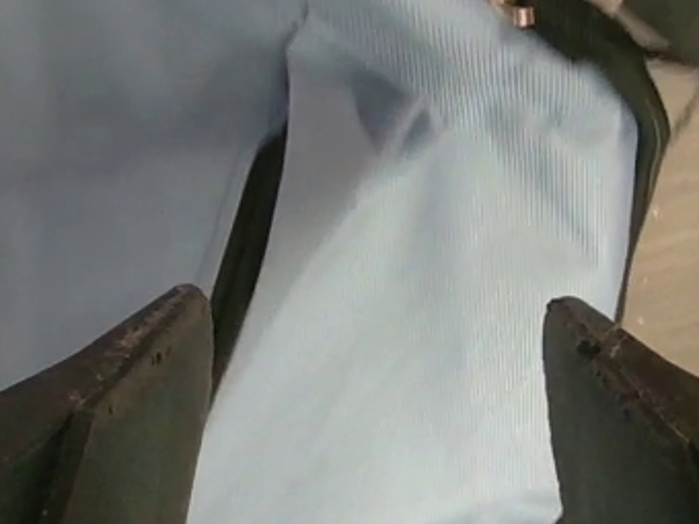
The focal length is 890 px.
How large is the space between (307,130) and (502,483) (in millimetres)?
154

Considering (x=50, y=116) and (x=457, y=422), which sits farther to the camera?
(x=457, y=422)

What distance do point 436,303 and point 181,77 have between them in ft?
0.301

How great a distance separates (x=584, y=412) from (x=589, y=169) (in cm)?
10.6

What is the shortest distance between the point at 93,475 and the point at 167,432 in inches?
1.10

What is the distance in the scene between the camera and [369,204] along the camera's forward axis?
0.208 metres

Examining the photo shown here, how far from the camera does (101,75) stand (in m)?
0.175

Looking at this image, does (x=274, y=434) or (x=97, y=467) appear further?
(x=274, y=434)

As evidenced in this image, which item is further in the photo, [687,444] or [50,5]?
[50,5]

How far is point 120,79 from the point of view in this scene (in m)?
0.175

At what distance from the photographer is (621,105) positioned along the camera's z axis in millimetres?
194

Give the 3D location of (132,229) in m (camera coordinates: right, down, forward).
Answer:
(-0.043, -0.007, 0.181)

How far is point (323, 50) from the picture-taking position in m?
0.176

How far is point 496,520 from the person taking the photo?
31.1 centimetres

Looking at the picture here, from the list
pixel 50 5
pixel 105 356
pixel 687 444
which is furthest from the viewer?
pixel 50 5

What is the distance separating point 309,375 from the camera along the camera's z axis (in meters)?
0.239

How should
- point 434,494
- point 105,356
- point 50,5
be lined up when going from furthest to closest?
point 434,494 > point 50,5 > point 105,356

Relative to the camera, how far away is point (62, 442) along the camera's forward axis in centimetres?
8.5

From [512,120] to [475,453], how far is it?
4.51 inches

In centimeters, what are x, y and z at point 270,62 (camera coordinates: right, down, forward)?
(-1.6, -4.0, 17.5)

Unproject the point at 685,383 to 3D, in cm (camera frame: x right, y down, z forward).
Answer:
(3.8, 1.3, 9.9)

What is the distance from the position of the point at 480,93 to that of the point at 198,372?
0.087 metres

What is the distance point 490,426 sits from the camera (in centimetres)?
26.1
